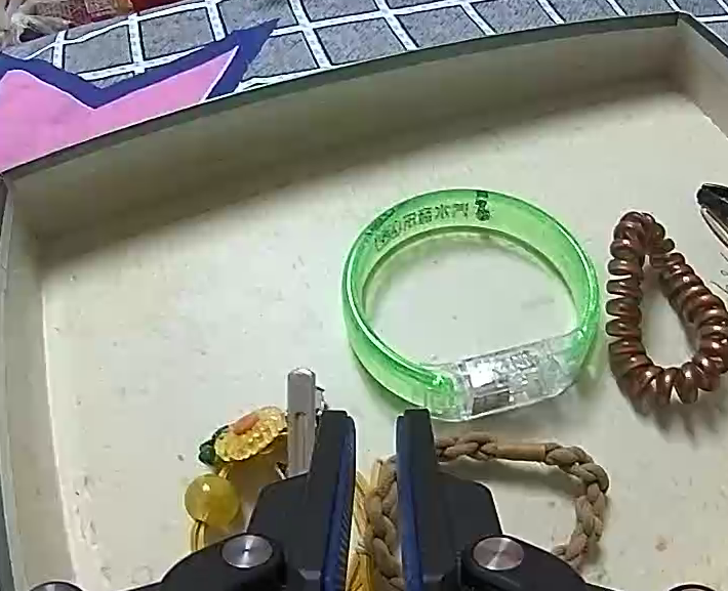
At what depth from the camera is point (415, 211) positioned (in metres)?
0.200

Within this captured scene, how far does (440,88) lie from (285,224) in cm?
7.8

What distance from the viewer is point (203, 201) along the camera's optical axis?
0.217 metres

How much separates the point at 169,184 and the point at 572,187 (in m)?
0.144

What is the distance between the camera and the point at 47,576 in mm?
131

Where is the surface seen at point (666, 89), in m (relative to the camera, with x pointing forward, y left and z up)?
(0.255, -0.139, 0.093)

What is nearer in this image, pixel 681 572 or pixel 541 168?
pixel 681 572

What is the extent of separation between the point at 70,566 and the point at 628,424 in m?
0.158

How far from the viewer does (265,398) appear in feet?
0.577

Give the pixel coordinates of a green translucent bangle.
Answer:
(475, 211)

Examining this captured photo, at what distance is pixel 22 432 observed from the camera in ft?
0.503

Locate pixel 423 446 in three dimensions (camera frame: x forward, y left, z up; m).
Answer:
(0.108, -0.010, -0.026)

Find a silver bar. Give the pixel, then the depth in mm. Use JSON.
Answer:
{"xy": [299, 406], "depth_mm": 161}

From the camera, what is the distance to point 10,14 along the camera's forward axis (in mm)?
557

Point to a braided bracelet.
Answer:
[535, 453]

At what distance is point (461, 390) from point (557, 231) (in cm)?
6.4

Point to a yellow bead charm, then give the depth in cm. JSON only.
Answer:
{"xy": [239, 447], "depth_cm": 15.2}

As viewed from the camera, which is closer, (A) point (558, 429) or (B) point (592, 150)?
(A) point (558, 429)

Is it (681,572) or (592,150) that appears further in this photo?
(592,150)

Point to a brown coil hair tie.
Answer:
(630, 305)

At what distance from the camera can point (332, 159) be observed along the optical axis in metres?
0.225

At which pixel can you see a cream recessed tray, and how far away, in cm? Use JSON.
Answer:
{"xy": [189, 305], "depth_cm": 19.5}

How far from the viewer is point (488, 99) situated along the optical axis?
23.5cm
